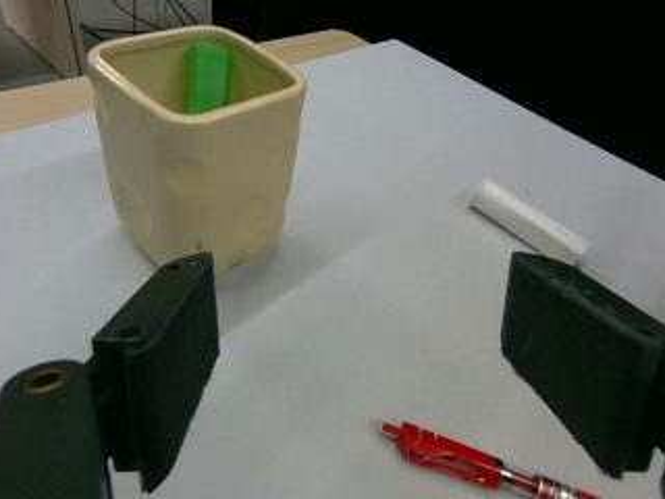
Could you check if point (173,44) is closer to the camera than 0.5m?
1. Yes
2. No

1

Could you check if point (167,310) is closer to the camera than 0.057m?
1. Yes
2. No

2

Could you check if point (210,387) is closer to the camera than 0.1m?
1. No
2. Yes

1

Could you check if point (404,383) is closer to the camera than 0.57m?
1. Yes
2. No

1

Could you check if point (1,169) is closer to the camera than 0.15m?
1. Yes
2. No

2

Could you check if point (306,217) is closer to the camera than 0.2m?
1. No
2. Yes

1

